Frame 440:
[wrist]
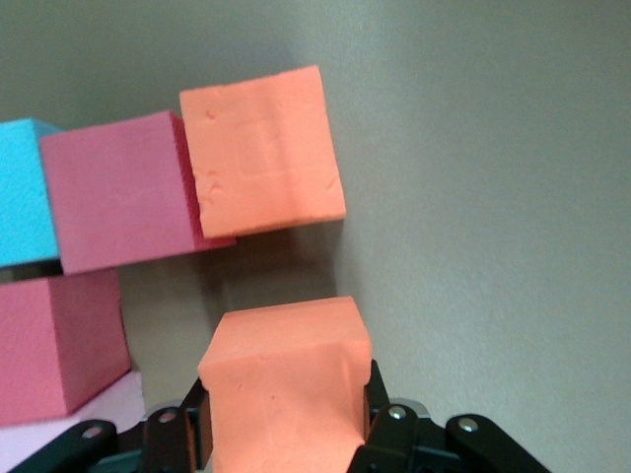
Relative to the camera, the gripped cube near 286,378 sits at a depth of 130 mm.
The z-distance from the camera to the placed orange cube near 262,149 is 152 mm.
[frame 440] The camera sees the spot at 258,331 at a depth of 146 mm.
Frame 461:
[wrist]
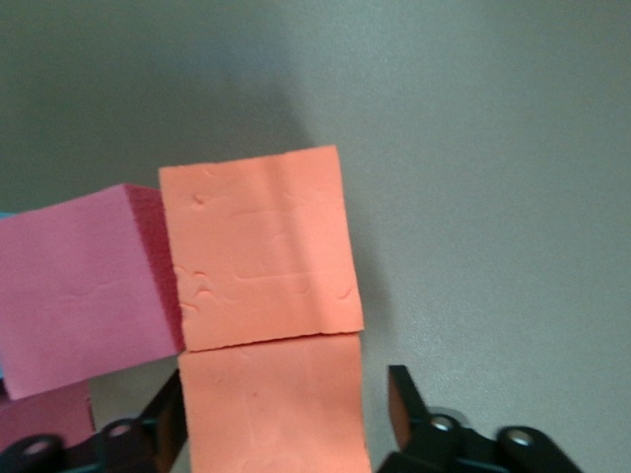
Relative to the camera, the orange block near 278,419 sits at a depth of 124 mm.
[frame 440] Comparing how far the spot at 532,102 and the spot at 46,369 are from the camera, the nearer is the spot at 46,369.
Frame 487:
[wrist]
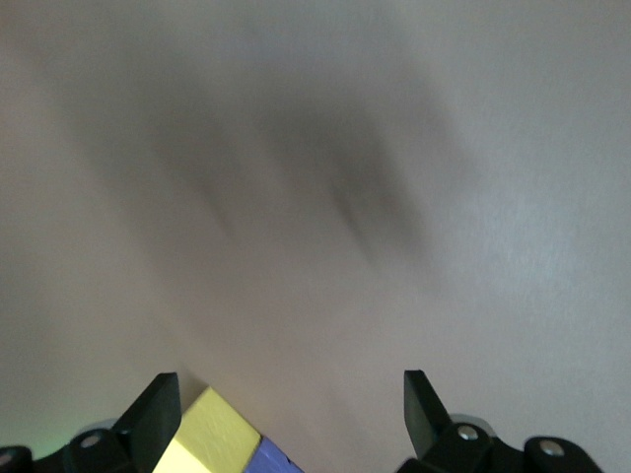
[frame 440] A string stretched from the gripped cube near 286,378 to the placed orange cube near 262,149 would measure 87 mm.
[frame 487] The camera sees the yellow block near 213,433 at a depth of 294 mm.
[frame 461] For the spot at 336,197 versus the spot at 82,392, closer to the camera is the spot at 336,197.
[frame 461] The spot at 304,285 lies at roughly 123 mm from the camera.
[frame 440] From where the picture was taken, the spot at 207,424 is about 126 mm away.
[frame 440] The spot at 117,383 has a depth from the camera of 199 mm.
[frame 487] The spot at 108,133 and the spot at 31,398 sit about 298 mm from each other.
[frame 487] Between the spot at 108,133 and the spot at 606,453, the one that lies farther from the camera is the spot at 108,133.
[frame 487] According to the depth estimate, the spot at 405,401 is 148 mm from the camera.
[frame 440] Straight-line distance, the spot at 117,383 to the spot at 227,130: 146 mm.
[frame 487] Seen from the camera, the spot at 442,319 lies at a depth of 265 mm.
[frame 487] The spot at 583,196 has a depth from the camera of 227 mm.
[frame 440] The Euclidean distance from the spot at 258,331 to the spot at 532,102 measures 185 mm.
